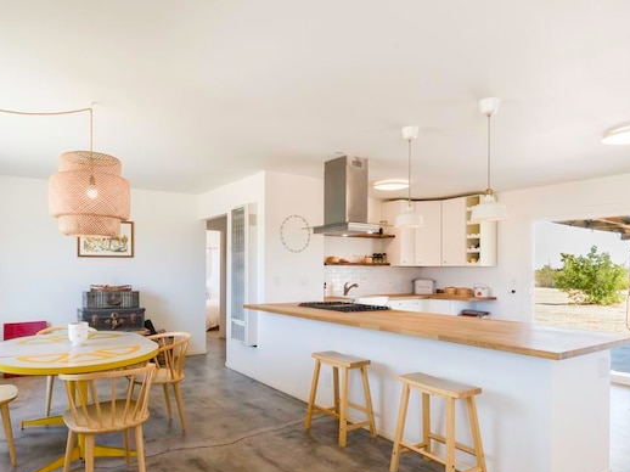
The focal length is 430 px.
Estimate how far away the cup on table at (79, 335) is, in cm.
313.3
